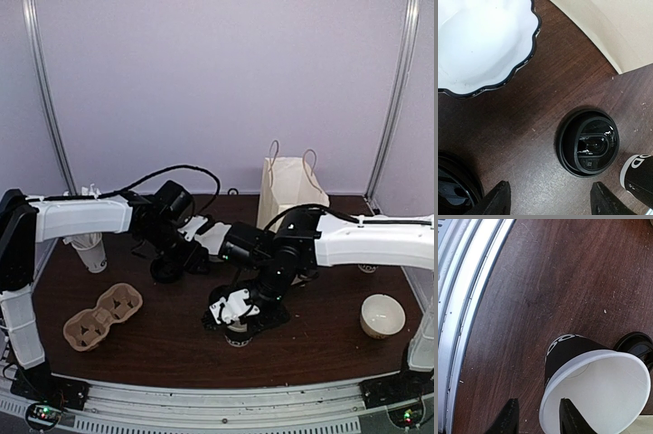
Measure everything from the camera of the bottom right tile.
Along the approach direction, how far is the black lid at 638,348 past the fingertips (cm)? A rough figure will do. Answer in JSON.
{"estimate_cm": 9}

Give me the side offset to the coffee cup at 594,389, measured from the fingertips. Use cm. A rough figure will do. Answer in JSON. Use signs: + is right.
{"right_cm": 6}

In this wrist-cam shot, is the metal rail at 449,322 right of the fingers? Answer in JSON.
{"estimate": false}

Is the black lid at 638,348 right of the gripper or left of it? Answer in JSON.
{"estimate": "right"}

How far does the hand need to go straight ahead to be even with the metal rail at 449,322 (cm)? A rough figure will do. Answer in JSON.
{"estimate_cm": 11}

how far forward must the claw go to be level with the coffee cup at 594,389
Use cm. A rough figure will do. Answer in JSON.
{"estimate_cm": 4}

